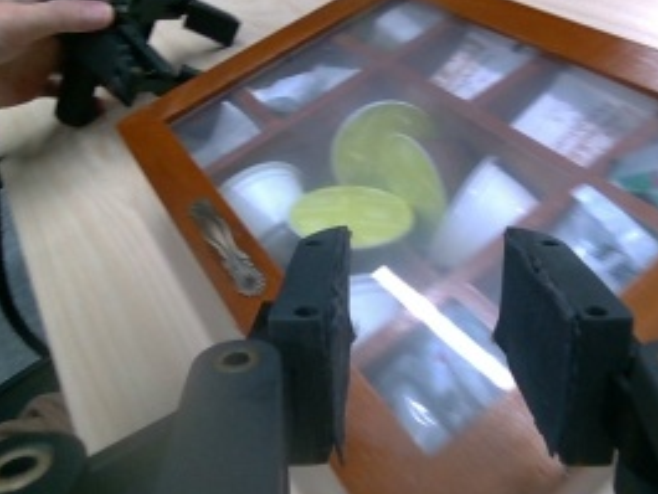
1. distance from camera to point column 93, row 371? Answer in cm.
28.2 centimetres
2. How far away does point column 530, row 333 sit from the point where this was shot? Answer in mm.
86 millimetres
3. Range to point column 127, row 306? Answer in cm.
30.1 centimetres
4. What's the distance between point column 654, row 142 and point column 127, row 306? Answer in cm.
26.4 centimetres
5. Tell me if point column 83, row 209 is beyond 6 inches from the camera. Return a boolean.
True
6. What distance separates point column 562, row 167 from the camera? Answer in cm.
19.5 centimetres
